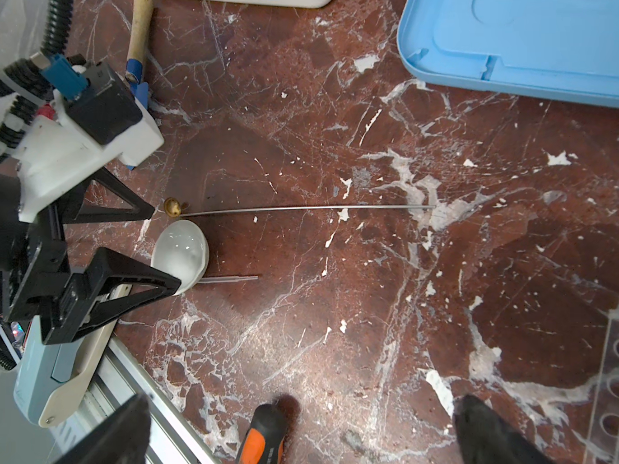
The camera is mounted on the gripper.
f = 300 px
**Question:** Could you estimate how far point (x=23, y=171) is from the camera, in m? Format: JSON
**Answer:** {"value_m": 0.17}

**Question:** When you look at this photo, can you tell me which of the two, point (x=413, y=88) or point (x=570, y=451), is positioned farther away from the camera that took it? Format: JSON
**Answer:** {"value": "point (x=413, y=88)"}

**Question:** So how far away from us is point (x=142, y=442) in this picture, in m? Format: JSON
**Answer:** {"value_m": 0.09}

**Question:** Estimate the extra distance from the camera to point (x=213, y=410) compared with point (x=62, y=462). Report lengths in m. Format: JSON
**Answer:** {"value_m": 0.20}

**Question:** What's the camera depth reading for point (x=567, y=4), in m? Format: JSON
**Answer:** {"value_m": 0.21}

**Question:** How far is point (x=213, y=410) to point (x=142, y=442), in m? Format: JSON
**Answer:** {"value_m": 0.20}

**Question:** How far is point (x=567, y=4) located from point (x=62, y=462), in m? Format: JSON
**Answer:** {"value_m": 0.33}

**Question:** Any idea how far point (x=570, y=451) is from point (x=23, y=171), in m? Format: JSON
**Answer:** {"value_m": 0.34}

